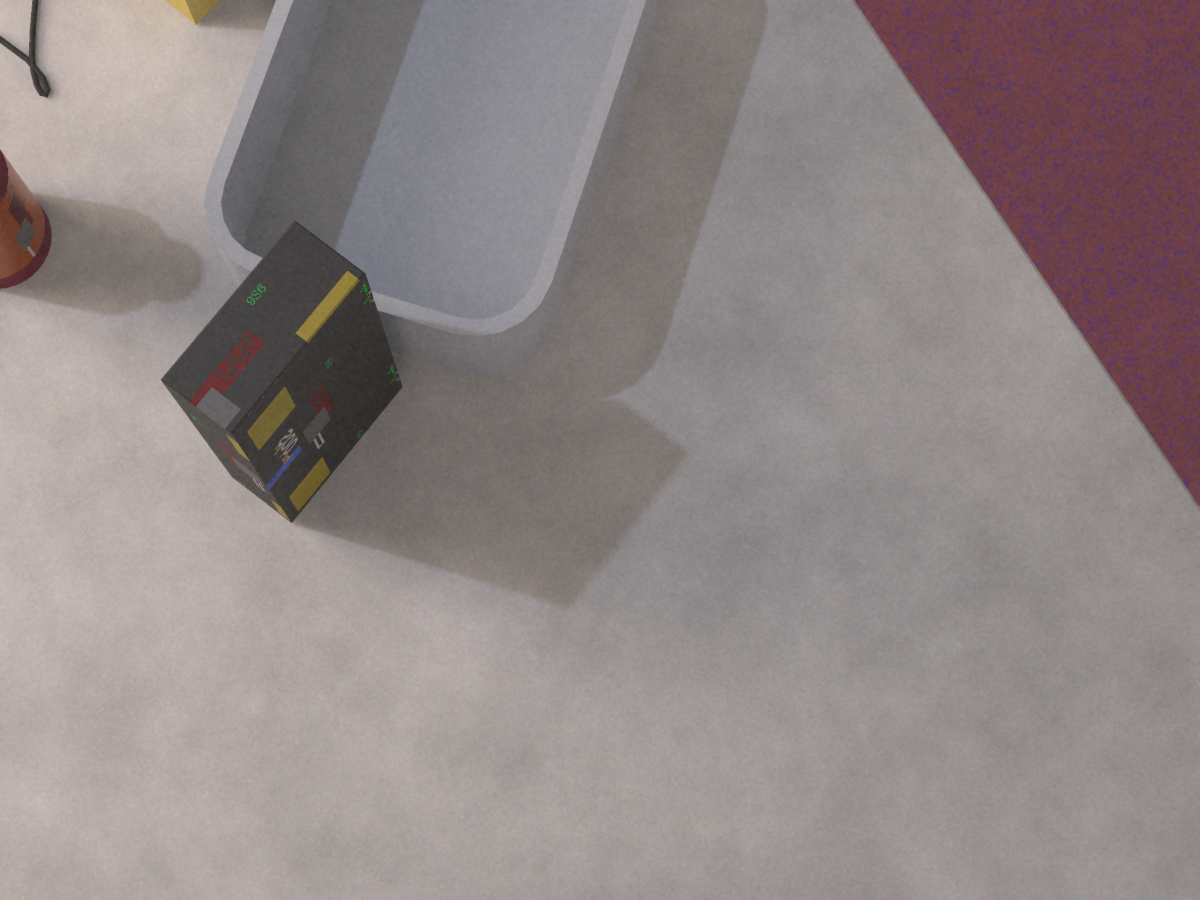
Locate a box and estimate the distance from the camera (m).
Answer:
(288, 372), 0.912 m

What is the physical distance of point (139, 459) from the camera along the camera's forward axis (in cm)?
108.6

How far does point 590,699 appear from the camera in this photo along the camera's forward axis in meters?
1.06

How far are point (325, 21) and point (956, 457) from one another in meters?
0.39

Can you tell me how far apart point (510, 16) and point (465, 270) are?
0.453 feet

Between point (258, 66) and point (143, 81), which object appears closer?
point (258, 66)

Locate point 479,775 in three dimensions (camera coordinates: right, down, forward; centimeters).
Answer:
(-5.7, 15.4, 105.2)

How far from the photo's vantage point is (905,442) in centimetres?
109.0

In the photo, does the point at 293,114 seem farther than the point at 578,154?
Yes

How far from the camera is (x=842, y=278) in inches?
43.65

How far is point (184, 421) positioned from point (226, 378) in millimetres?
195

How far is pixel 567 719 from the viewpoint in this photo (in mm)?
1058

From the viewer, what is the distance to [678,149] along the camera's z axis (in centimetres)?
112.4

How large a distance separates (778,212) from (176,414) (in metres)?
0.32

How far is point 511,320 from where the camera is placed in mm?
1029

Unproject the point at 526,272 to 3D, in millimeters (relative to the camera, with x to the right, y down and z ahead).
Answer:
(-37, -89, 1106)

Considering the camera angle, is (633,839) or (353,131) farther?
(353,131)

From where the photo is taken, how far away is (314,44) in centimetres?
113.1
